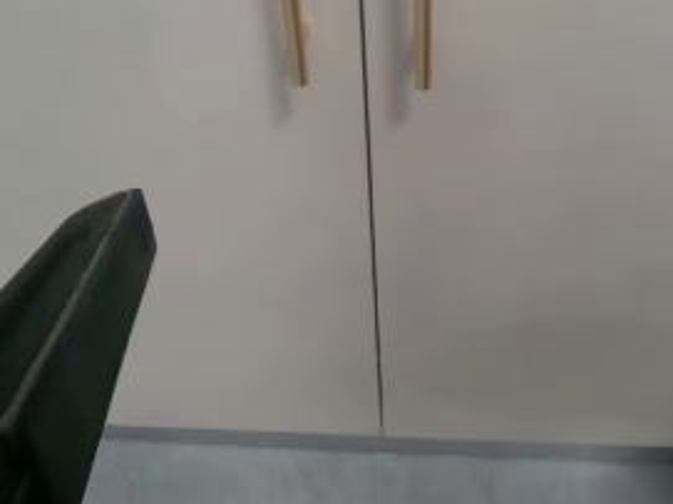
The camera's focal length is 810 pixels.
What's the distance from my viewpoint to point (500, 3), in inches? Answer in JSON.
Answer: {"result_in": 19}
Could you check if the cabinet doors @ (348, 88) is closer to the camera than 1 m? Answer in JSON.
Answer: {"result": true}
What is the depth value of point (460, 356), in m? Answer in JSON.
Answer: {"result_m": 0.73}
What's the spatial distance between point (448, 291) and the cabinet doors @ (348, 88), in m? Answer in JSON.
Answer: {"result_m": 0.21}
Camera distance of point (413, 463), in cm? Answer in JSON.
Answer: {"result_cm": 90}
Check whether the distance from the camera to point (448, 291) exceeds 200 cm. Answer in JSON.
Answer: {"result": false}
